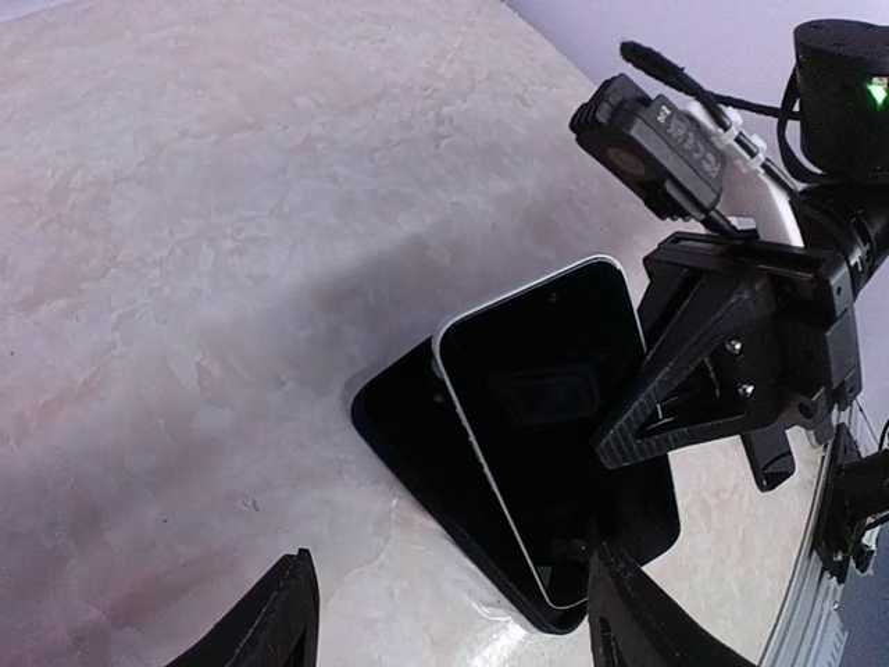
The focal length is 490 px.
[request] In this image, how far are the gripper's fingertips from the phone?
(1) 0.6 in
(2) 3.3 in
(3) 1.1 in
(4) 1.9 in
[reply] 2
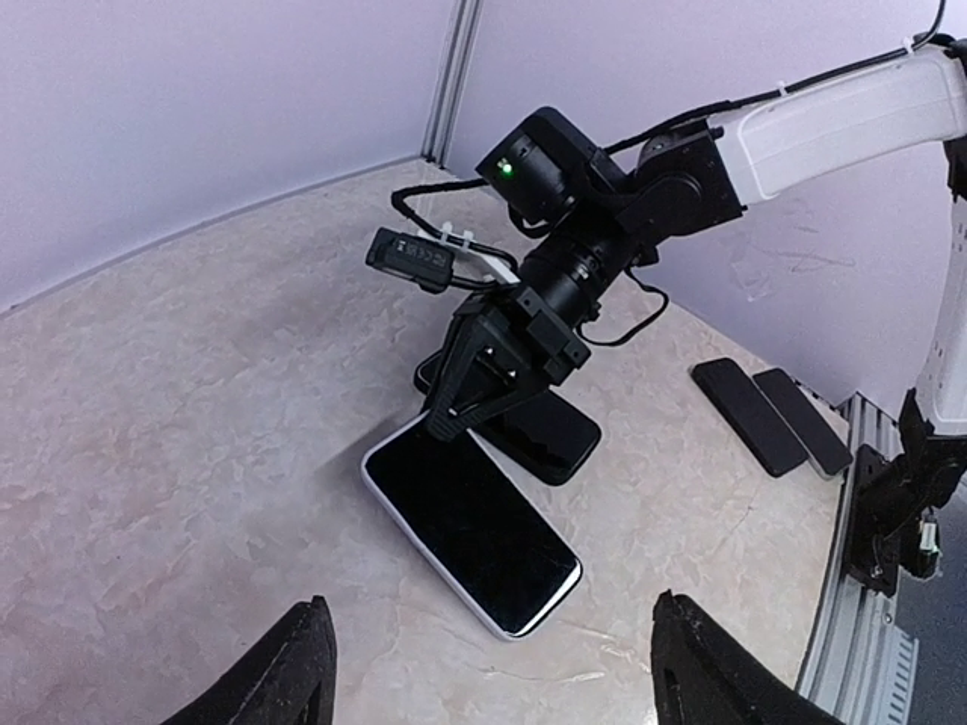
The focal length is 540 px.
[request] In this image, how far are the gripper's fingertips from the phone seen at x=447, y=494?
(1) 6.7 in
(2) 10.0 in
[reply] 2
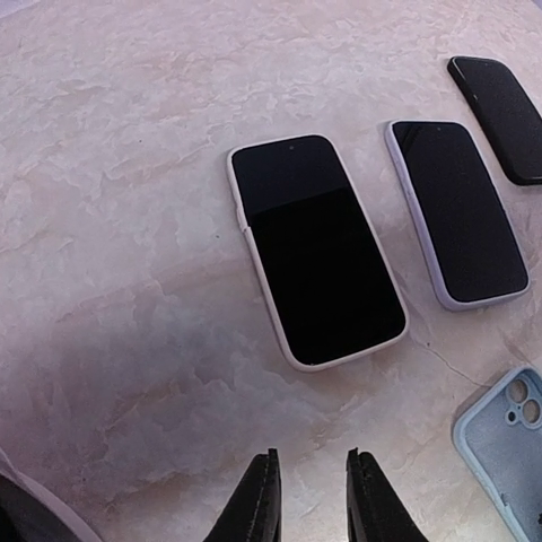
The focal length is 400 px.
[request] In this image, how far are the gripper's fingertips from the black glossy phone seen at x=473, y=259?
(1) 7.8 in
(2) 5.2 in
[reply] 1
